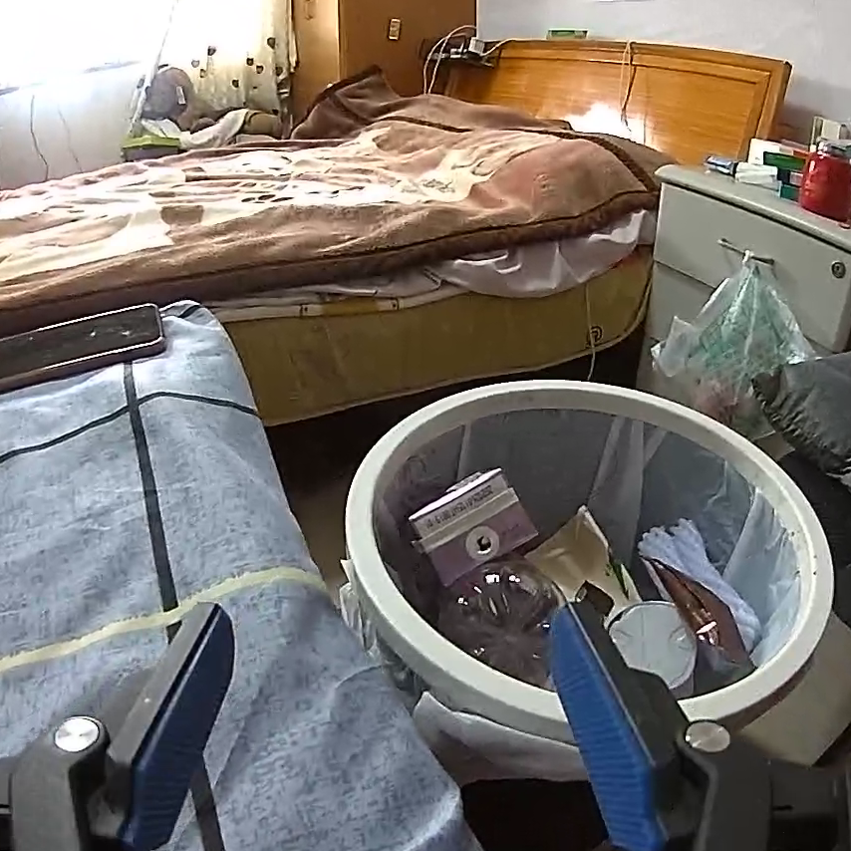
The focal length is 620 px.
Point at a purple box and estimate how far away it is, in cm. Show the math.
Pixel: (465, 518)
Opposite edges: (425, 552), (520, 500)
Size in pixels = √((520 − 425)² + (552 − 500)²) = 108 px
Actual size ≈ 5.0 cm
Distance = focal length × actual size / size in pixels = 620 × 5.0 / 108 = 28.7 cm
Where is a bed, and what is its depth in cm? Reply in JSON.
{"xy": [219, 217], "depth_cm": 99.5}
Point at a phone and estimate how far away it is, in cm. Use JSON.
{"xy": [70, 352], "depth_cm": 41.8}
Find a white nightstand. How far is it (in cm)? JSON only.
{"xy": [777, 257], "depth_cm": 68.9}
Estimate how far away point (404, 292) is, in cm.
84.7
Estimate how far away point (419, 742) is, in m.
0.197
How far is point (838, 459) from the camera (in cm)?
44.1
